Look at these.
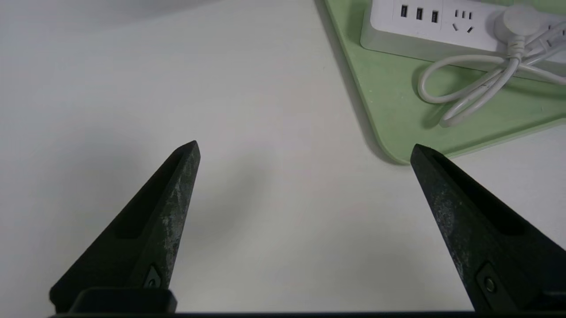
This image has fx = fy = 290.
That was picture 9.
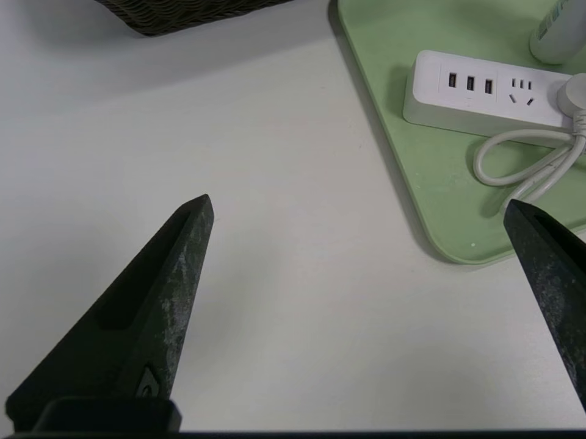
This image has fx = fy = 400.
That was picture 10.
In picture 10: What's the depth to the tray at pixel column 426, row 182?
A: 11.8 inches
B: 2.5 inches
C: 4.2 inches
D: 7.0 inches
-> A
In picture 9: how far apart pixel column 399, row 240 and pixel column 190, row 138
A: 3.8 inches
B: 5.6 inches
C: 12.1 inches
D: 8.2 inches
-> D
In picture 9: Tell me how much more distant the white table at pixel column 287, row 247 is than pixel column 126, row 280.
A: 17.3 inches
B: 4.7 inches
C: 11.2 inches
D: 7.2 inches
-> D
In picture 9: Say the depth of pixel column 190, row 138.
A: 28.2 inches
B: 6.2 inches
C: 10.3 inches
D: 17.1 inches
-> C
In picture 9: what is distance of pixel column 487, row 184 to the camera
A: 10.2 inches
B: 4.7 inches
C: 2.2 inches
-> A
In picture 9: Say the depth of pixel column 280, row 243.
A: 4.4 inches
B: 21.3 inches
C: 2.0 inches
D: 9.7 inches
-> D
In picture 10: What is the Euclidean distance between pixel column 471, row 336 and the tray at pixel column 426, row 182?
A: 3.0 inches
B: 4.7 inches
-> B
